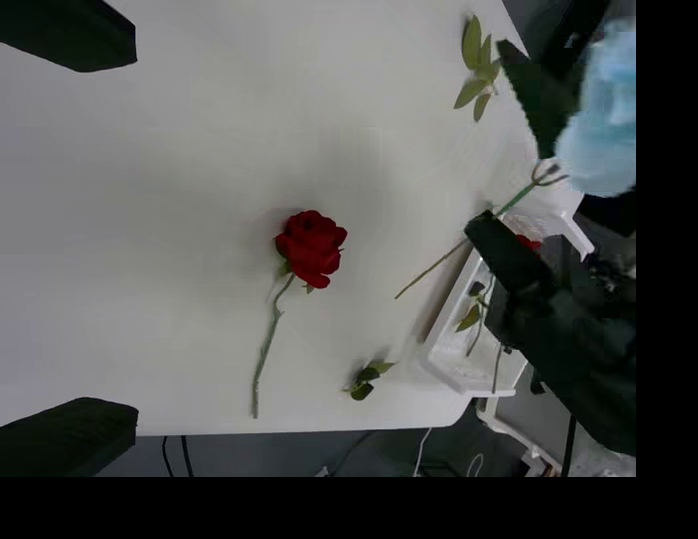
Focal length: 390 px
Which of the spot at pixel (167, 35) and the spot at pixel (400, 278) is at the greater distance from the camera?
spot at pixel (400, 278)
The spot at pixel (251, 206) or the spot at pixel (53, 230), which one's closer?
spot at pixel (53, 230)
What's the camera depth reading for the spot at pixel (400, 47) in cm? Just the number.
48.2
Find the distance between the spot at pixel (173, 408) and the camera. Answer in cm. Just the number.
46.9
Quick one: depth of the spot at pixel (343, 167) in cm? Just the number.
49.5
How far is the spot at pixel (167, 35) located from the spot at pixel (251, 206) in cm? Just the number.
18.2
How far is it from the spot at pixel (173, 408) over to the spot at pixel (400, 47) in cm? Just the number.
52.4
